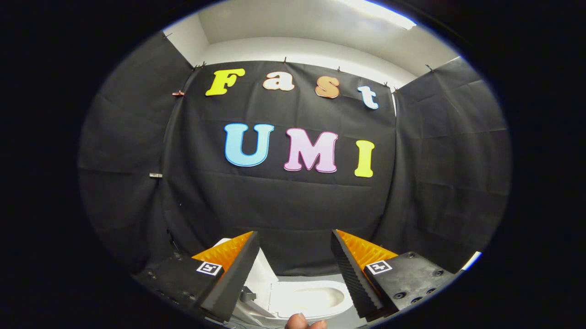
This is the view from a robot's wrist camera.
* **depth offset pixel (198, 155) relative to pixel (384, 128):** -25.1 cm
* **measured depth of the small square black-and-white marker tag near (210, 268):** 6.0 cm
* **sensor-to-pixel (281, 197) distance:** 88.2 cm
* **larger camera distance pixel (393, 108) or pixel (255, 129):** pixel (393, 108)
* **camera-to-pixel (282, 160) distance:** 90.2 cm
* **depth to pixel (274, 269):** 90.6 cm
